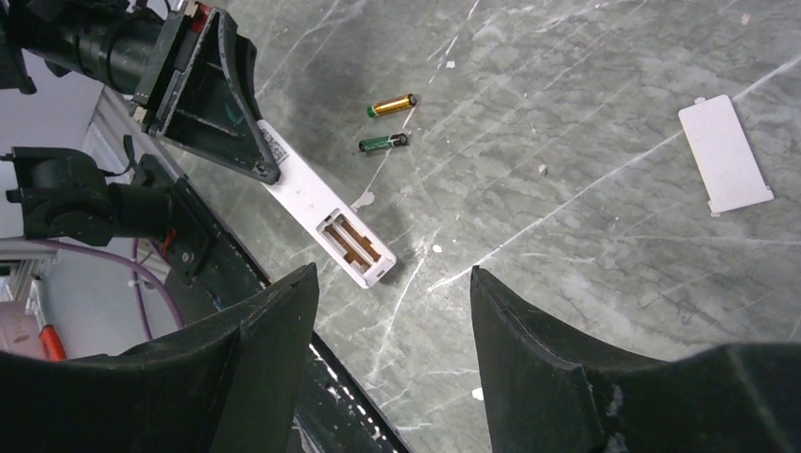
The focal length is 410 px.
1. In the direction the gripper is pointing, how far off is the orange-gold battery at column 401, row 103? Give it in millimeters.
Estimated 203 mm.
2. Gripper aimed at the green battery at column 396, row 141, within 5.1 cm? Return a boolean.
False
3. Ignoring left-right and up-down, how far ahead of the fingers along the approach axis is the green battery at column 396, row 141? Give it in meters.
0.181 m ahead.
